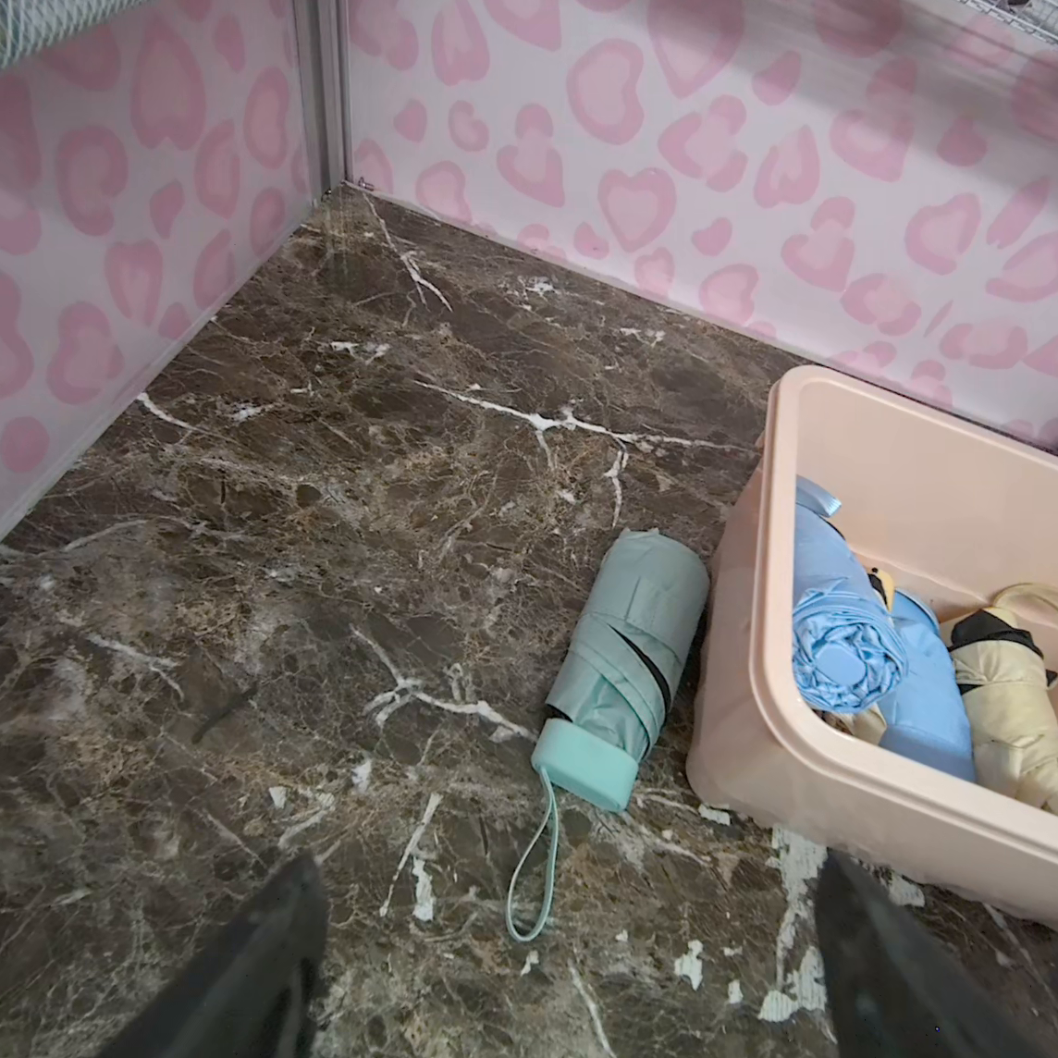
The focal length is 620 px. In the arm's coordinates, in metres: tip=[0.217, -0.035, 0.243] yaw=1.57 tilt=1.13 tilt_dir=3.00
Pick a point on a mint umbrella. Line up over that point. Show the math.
Mint umbrella: at (622, 656)
Where the gripper would land: (426, 980)
Gap right in the picture ≈ 0.086 m
Gap up in the picture ≈ 0.138 m
Picture right, in the arm's axes = (cos(yaw), sin(yaw)) = (cos(1.57), sin(1.57)) = (0.001, 1.000)
Picture up, in the arm's axes = (-sin(yaw), cos(yaw)) = (-1.000, 0.001)
Move = gap right * picture right + gap up * picture up = 0.086 * (0.001, 1.000) + 0.138 * (-1.000, 0.001) = (-0.138, 0.086) m
Goal = tip + move = (0.217, -0.035) + (-0.138, 0.086) = (0.079, 0.051) m
Distance to move = sqrt((-0.138)^2 + 0.086^2) = 0.163 m
Already lined up (within 0.02 m)? 0.163 >= 0.02, so no
